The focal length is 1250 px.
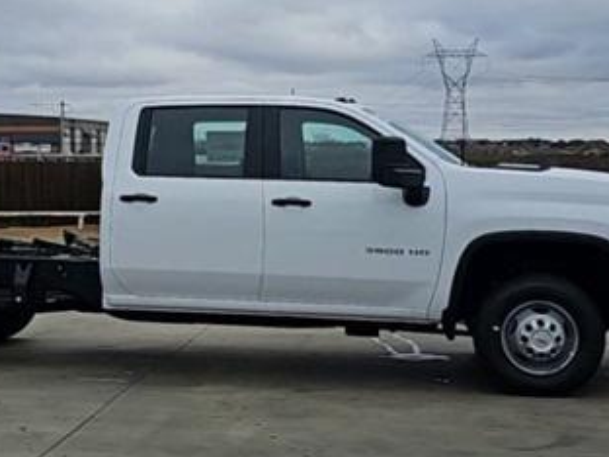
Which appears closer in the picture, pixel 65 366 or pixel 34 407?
pixel 34 407

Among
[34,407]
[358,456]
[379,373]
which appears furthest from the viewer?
[379,373]

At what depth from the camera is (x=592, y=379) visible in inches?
381

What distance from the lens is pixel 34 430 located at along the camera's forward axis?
7425 mm

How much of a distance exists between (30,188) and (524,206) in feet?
108

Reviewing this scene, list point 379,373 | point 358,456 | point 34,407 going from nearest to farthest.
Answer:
point 358,456
point 34,407
point 379,373

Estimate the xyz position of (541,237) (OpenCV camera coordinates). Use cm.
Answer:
(160, 6, 869)

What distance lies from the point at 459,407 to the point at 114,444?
255 cm

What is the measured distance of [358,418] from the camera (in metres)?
8.01

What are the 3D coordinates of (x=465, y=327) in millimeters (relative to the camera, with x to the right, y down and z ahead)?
(1204, 742, 9549)

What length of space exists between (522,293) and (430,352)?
7.73 ft

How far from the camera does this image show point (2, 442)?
7.08 metres

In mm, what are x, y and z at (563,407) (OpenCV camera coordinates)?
(1723, 1197, 8552)

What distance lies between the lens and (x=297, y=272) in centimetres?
882

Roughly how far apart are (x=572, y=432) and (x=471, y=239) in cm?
160

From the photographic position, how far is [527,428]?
7.82 m

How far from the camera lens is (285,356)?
10745mm

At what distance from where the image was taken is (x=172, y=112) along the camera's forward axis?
9202 millimetres

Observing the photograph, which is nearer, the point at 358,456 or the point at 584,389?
the point at 358,456

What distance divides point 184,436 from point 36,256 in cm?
279

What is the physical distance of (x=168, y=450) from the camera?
6.97 m

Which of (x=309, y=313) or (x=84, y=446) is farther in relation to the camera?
(x=309, y=313)

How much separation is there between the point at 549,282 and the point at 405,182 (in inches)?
49.1
